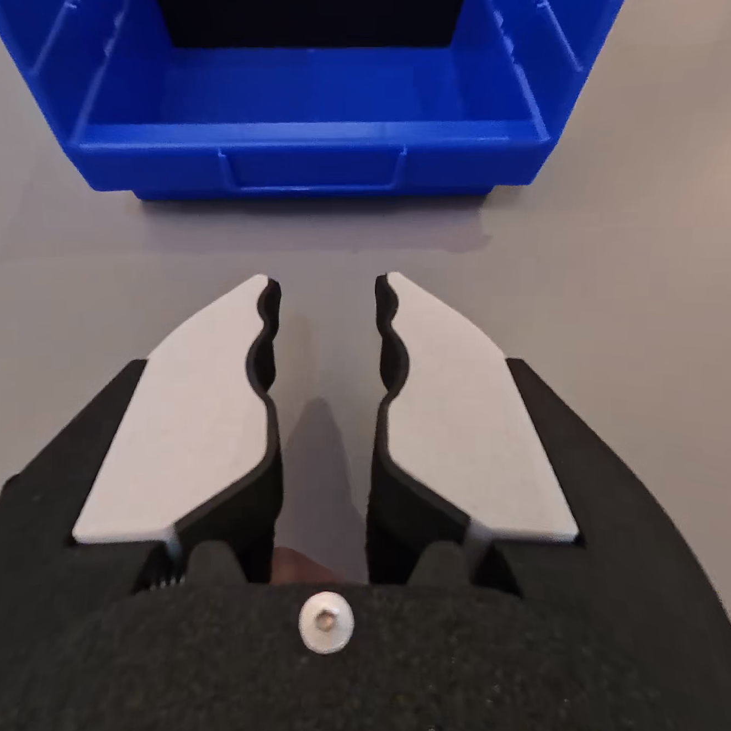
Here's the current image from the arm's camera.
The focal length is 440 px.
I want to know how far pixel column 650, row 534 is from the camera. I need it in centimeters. 6.8 cm.
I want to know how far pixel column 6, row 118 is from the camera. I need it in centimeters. 23.4 cm.
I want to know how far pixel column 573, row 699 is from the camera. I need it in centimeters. 4.9 cm.
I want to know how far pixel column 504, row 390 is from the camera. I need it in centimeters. 8.9 cm.
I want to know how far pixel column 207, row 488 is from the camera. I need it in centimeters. 6.8 cm.
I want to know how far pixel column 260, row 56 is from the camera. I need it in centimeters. 26.5 cm.
